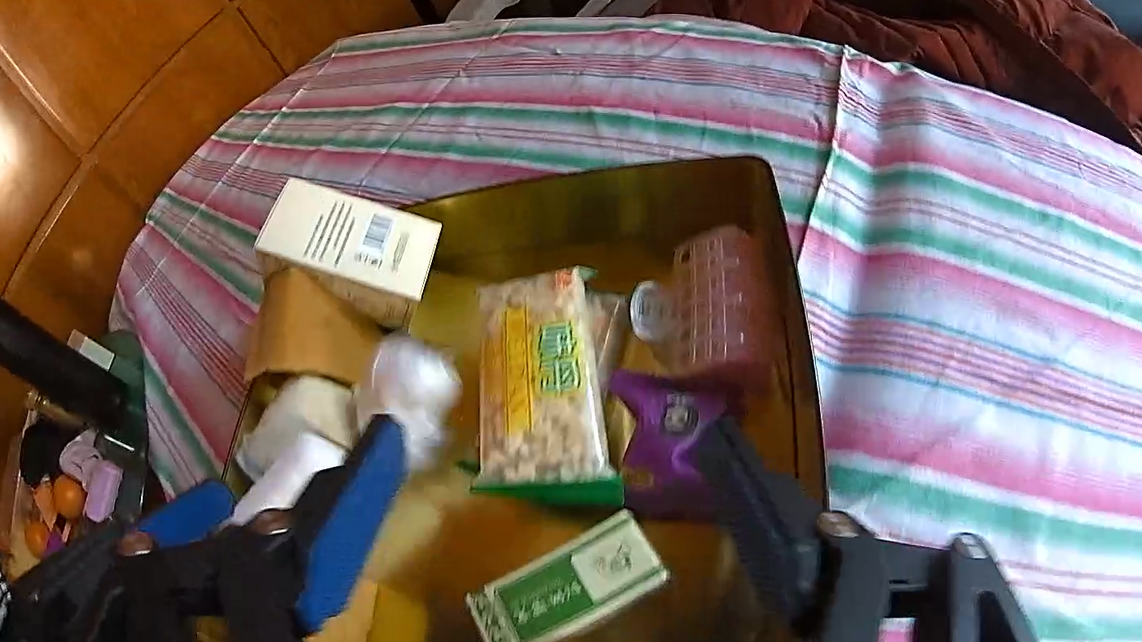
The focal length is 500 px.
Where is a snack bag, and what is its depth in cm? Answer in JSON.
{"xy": [543, 406], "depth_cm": 19.4}
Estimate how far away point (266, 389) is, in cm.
24.5
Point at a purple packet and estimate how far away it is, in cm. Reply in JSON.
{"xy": [674, 413], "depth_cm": 18.2}
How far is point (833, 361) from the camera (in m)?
0.205
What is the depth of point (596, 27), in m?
0.423
